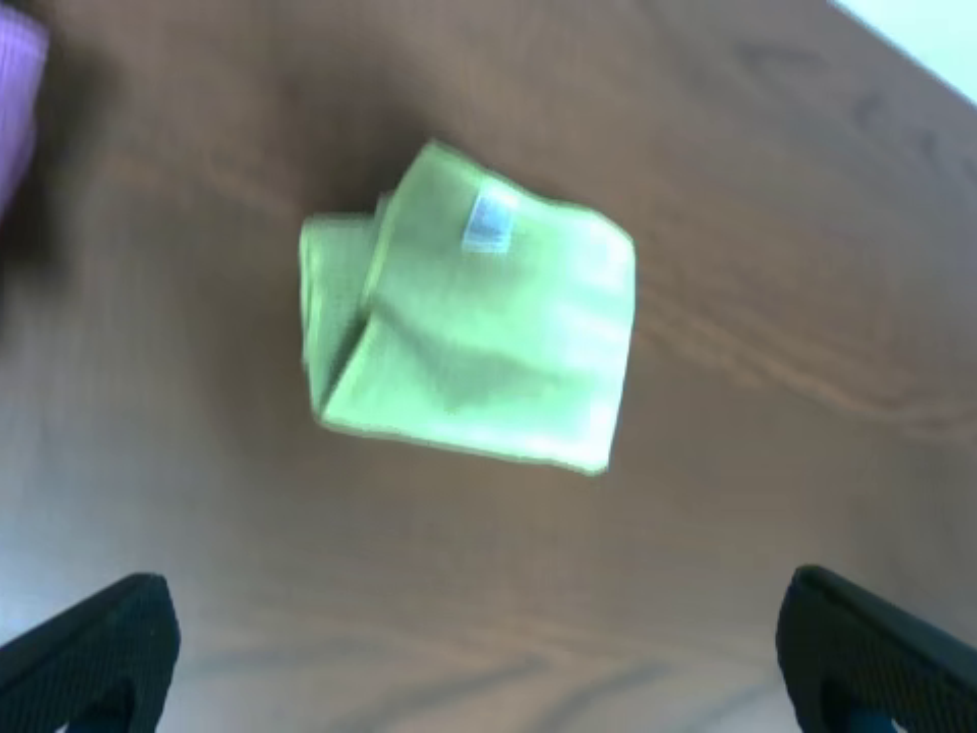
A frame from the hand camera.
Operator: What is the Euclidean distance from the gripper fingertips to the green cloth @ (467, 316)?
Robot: 20.9 cm
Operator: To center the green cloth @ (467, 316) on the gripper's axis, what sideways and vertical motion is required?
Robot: right: 0.1 cm, down: 3.8 cm
